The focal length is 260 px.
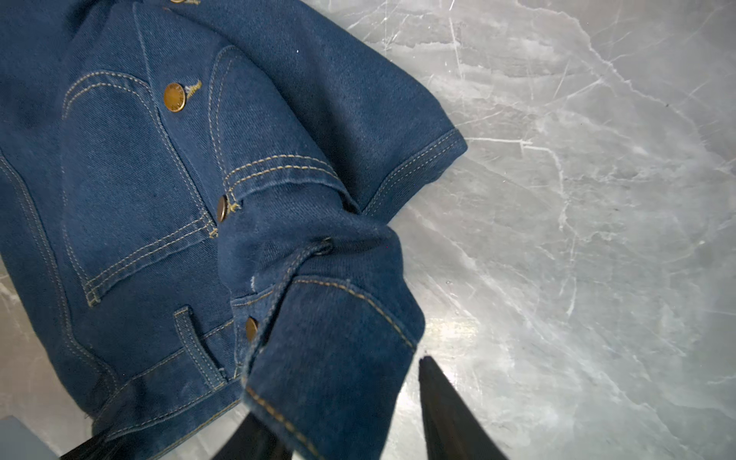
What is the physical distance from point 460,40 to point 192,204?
24.9 centimetres

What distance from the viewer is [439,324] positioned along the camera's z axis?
0.201 meters

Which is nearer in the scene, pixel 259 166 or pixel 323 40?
pixel 259 166

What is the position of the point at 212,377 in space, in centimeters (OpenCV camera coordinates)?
(-11.1, 11.0, 19.6)

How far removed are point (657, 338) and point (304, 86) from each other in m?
0.314

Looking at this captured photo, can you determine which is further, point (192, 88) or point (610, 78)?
point (610, 78)

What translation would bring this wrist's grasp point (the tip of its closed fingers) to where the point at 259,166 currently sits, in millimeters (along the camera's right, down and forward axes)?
(-50, -77, 37)

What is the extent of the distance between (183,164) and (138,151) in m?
0.036

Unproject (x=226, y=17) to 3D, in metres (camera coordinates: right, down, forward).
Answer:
(-0.101, -0.147, 0.197)

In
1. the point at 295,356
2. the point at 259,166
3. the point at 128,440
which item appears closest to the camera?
the point at 295,356

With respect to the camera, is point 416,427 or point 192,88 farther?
point 416,427

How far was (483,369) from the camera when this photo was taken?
0.196m

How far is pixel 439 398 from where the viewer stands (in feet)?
0.236

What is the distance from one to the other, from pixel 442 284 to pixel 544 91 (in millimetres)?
167

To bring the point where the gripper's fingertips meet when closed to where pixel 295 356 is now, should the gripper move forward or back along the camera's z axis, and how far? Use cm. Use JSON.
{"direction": "back", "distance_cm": 1.7}

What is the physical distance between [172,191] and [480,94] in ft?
0.829

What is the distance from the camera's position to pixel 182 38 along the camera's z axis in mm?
175

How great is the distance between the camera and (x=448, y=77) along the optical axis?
0.214m

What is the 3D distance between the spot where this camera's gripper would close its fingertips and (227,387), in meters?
0.159

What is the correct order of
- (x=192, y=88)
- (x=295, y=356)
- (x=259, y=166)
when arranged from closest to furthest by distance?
(x=295, y=356) → (x=259, y=166) → (x=192, y=88)

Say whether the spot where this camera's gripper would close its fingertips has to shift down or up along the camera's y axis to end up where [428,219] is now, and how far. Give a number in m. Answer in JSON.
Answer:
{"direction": "up", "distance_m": 0.053}

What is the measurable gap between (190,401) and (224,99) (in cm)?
20.6

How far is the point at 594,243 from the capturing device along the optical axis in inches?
7.76

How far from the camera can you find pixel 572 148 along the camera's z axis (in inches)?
8.00

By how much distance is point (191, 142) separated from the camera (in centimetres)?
16.8

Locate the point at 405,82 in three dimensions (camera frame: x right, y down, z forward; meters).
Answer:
(0.035, -0.100, 0.196)

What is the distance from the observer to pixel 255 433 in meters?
0.062
